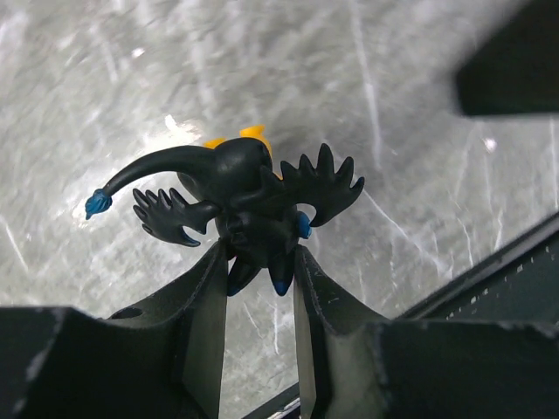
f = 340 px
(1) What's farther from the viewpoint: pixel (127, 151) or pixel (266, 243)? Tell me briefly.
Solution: pixel (127, 151)
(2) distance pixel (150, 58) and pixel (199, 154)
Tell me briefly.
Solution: Looks like 13.5 centimetres.
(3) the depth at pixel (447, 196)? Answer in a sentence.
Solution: I'd say 24.4 centimetres.
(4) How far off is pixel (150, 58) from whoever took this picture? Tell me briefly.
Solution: 21.3 centimetres from the camera.
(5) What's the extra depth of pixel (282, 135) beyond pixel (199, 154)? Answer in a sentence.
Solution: It's 11.2 centimetres farther away.
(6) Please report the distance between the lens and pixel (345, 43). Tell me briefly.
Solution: Depth: 21.9 centimetres.
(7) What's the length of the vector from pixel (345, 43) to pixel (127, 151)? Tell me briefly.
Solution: Roughly 15.8 centimetres in a straight line.
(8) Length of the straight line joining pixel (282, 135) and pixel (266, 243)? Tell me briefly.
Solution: 11.6 centimetres or so.
